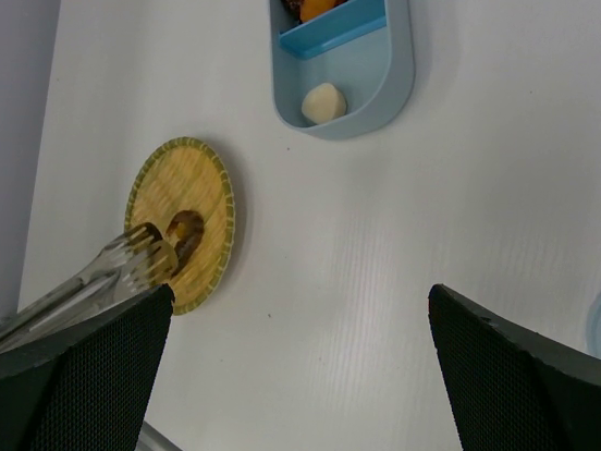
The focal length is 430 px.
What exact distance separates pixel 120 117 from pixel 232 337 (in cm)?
33.8

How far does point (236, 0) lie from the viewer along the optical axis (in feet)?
1.414

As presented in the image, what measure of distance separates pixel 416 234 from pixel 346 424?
0.150 m

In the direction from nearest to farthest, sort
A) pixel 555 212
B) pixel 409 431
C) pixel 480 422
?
pixel 480 422 → pixel 555 212 → pixel 409 431

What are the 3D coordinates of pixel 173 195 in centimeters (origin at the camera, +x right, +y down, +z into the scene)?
(-13.4, -3.1, 45.3)

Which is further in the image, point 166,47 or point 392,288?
point 166,47

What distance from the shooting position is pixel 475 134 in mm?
273

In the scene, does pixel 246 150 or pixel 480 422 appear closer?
pixel 480 422

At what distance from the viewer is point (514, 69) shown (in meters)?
0.261

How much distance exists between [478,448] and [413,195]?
208 mm

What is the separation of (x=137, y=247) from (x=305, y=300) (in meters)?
0.173

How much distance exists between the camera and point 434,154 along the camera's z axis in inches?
11.36

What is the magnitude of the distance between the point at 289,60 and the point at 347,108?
0.065 m

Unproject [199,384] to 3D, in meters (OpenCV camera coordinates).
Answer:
(-0.099, 0.156, 0.419)

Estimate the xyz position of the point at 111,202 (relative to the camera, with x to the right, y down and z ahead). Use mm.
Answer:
(-243, -30, 552)

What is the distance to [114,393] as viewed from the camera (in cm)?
10.5

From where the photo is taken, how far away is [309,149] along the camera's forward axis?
0.357 metres

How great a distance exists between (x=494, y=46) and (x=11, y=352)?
0.295 meters

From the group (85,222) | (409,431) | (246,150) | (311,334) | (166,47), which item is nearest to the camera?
(409,431)

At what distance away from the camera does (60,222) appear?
644 mm

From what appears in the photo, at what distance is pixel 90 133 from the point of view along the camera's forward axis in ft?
1.979

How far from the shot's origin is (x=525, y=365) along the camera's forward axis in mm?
84

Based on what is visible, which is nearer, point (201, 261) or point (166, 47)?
point (201, 261)
